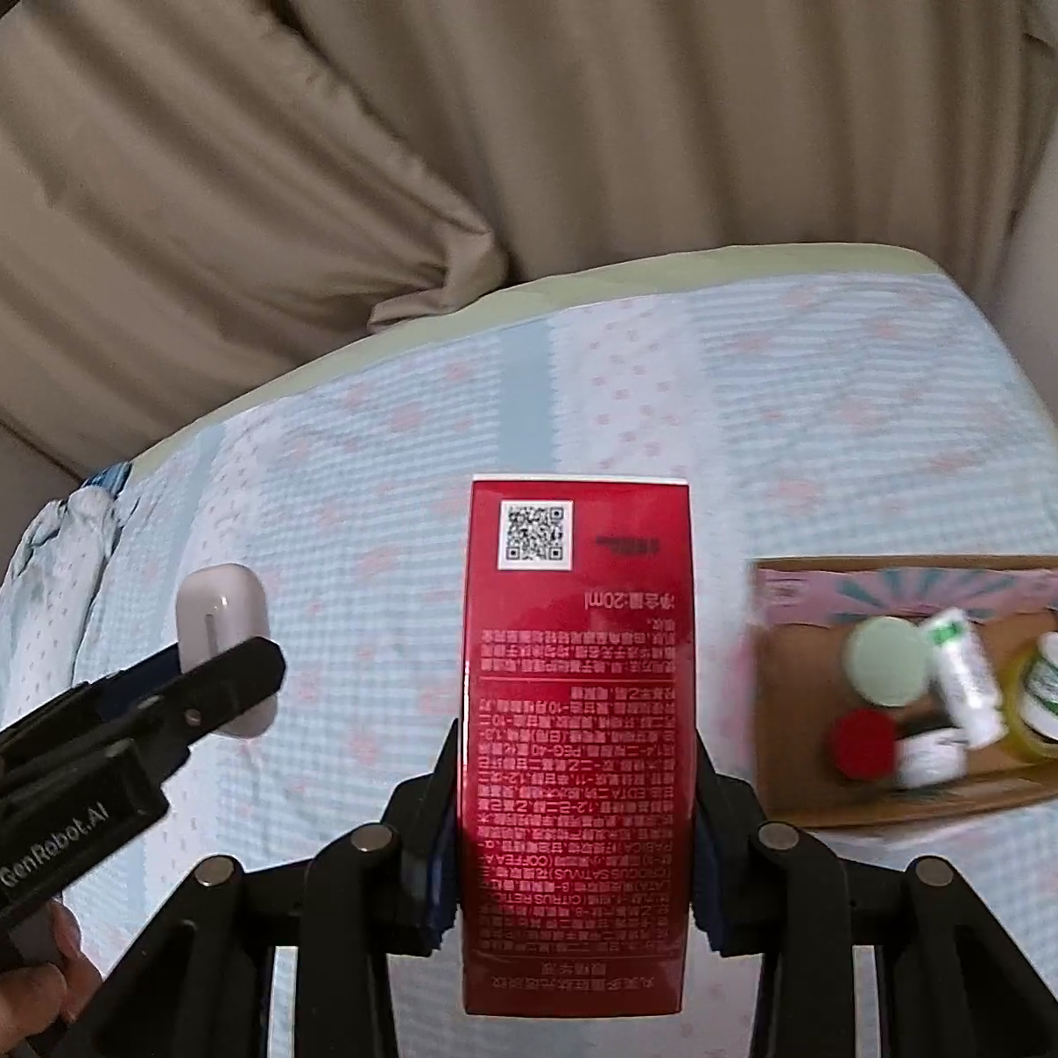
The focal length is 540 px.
For this image, determine the depth of the cardboard box located at (955, 802).

0.244 m

Could you work out the distance between the cardboard box located at (955, 802) and the bed located at (394, 491)?

0.581 m

How far should the jaws open to grab the red carton located at (575, 745)?

0.036 m

